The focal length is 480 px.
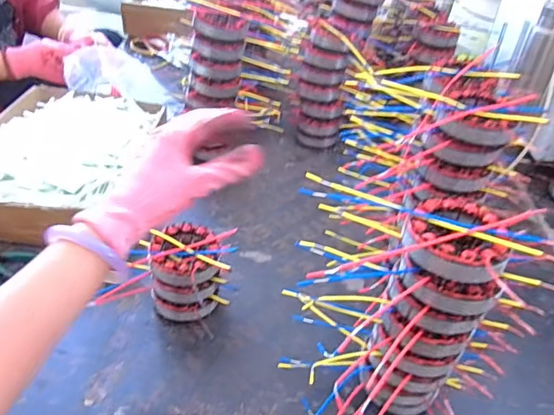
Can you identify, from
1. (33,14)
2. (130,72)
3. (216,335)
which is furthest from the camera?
(33,14)

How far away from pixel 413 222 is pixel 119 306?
15.90 inches

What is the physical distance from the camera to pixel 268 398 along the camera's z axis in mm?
542

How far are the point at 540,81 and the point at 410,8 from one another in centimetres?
29.6

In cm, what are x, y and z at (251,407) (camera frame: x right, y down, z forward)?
(-2.8, 22.2, 53.1)

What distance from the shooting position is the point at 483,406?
55.7 cm

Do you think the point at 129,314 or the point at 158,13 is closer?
the point at 129,314

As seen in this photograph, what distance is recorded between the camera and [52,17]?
1144 mm

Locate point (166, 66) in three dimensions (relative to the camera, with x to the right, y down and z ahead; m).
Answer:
(-0.277, -0.353, 1.195)

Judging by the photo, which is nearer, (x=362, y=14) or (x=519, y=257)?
(x=519, y=257)

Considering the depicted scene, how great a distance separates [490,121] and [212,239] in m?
0.343

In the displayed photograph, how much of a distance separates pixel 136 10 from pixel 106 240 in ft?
3.567

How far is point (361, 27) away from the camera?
912 millimetres

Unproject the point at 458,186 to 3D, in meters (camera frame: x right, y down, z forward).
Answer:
(0.209, -0.024, 0.551)

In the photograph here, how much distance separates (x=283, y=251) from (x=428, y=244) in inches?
14.21

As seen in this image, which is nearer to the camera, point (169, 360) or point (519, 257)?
point (519, 257)

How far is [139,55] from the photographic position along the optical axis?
1.219 m

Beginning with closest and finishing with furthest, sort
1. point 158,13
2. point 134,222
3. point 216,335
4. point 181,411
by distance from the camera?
point 134,222
point 181,411
point 216,335
point 158,13

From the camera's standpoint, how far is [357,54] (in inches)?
32.82

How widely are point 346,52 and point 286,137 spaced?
0.697ft

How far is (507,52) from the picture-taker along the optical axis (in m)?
1.026

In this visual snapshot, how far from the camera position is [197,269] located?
0.561m

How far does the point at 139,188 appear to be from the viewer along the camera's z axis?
1.236 ft
